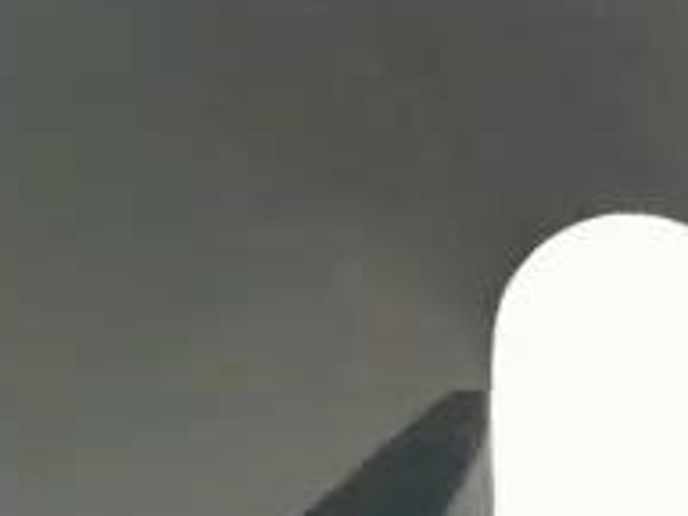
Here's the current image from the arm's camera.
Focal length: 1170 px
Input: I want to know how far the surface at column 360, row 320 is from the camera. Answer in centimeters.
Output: about 14.8 centimeters
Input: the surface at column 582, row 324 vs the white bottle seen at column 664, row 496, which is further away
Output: the surface at column 582, row 324
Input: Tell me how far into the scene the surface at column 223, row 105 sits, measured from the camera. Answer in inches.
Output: about 5.6 inches
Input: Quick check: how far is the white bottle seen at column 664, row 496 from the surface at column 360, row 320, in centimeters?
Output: about 6.4 centimeters
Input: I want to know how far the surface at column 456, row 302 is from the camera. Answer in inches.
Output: about 5.7 inches
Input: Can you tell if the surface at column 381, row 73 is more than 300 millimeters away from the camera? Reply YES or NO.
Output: NO
